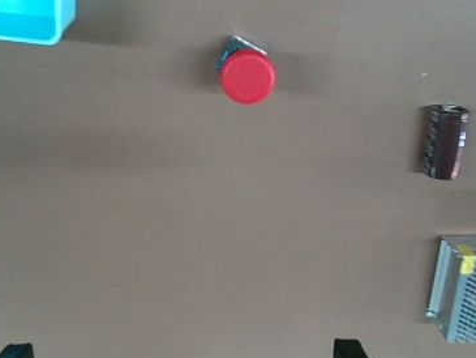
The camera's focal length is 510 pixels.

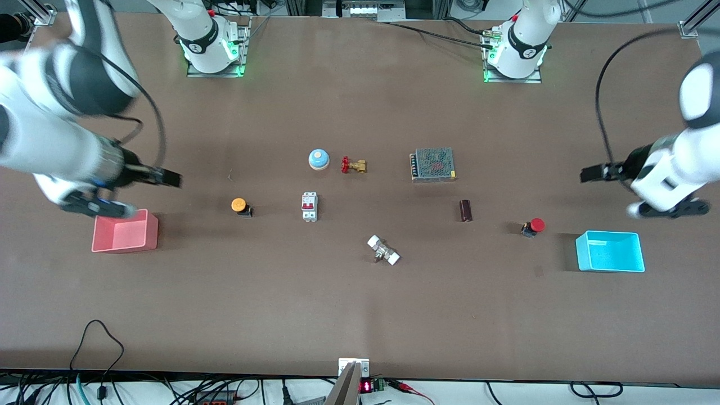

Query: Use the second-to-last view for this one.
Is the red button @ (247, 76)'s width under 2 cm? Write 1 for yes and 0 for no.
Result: 0
